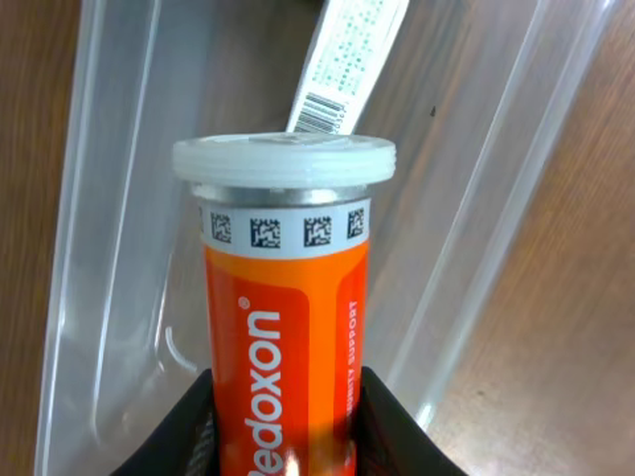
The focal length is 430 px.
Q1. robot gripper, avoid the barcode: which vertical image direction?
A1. down

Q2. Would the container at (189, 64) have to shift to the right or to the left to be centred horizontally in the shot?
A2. right

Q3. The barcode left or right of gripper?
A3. right

